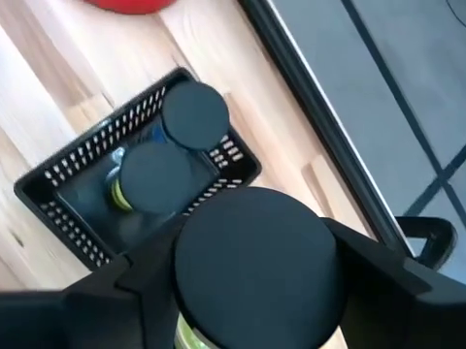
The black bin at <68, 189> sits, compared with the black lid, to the left in the photo.
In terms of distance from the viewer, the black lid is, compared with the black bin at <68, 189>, closer.
